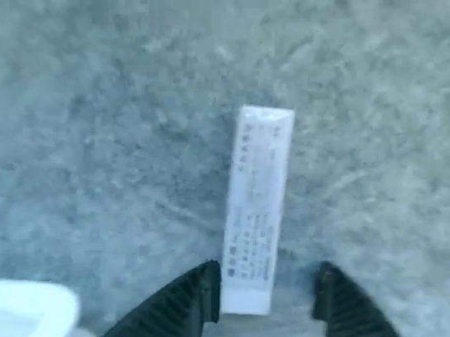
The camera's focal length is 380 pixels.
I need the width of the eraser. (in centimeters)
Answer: About 1.8 cm.
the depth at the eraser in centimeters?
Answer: About 12.2 cm.
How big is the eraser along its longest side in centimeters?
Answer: About 6.8 cm.
